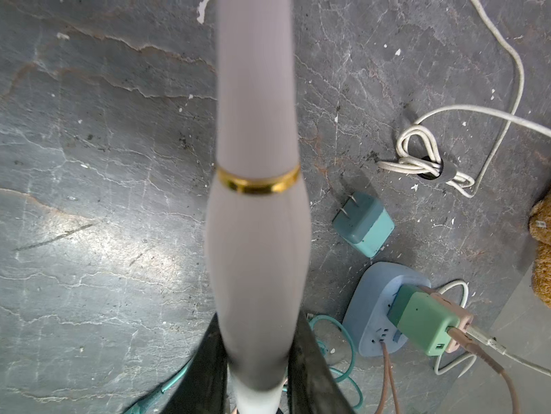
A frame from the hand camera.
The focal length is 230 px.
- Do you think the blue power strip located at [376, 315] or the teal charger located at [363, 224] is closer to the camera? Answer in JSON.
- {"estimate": "teal charger"}
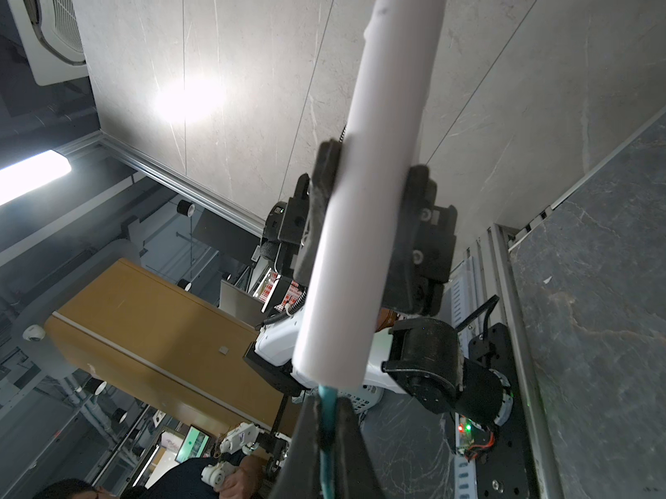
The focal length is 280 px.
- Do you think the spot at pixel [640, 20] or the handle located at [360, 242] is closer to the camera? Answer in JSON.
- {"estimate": "handle located at [360, 242]"}
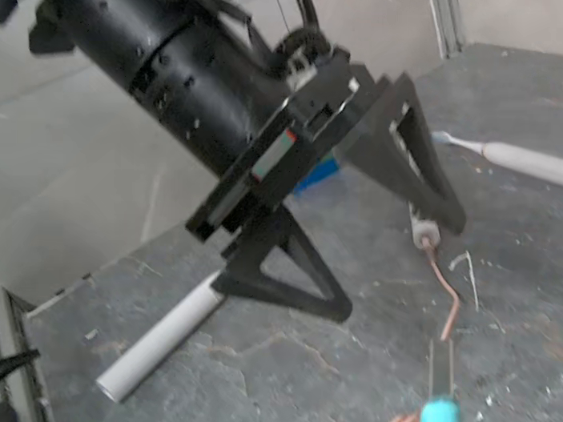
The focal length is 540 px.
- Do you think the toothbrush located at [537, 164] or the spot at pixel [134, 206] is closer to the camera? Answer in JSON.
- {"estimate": "toothbrush located at [537, 164]"}
